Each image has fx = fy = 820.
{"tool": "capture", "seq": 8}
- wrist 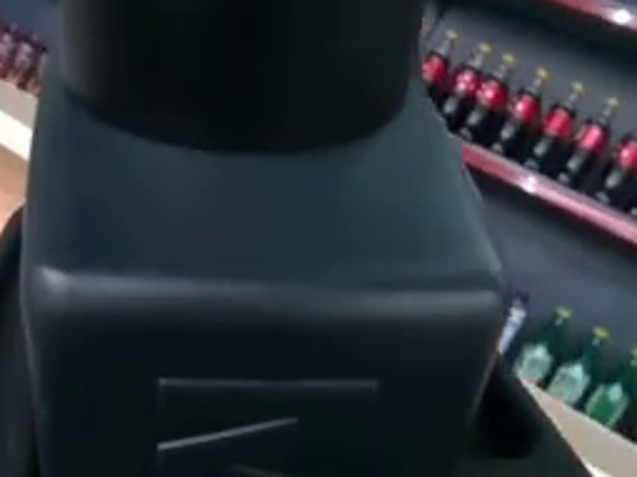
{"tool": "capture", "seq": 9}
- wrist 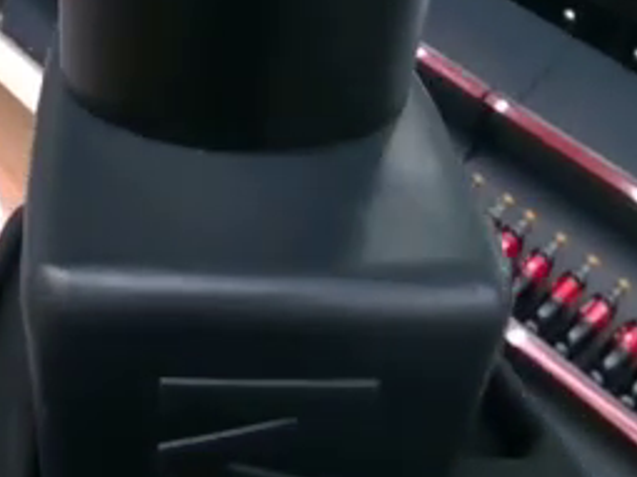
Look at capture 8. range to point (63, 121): 72 mm.
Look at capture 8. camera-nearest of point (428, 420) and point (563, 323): Point (428, 420).
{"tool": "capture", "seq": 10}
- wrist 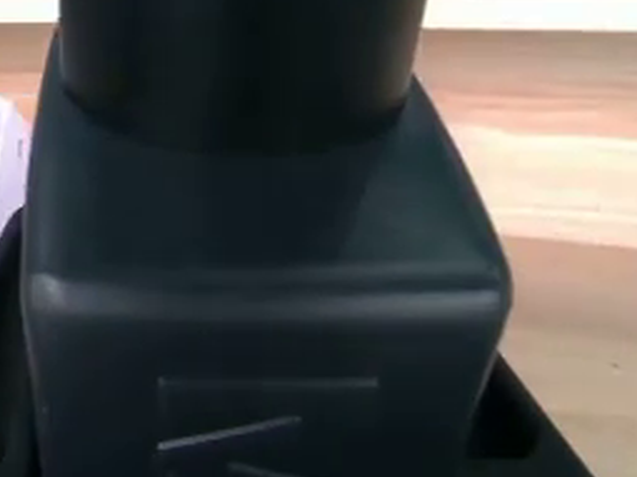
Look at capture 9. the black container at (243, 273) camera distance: 62 mm.
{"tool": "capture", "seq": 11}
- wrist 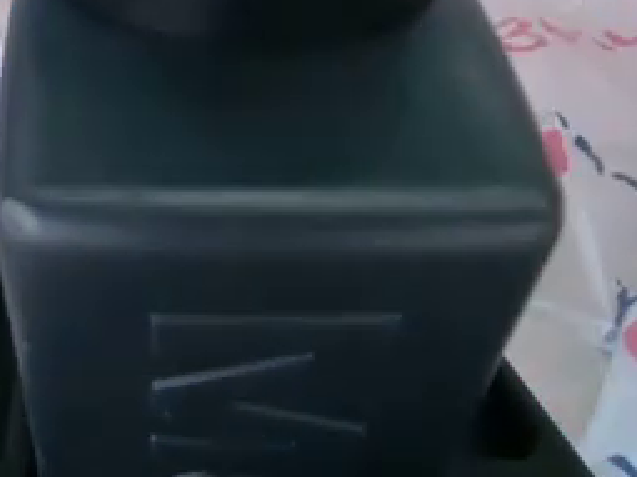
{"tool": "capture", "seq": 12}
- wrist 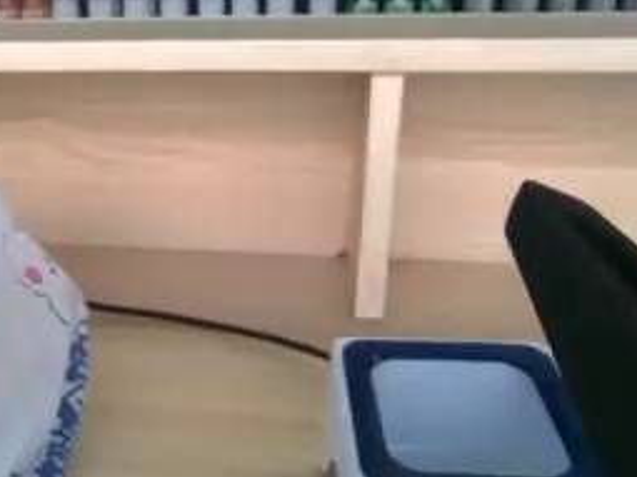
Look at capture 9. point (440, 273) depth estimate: 65 mm.
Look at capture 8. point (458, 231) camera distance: 68 mm.
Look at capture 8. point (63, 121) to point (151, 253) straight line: 19 mm.
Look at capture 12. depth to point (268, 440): 443 mm.
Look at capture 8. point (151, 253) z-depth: 60 mm.
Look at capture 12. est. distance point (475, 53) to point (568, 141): 141 mm.
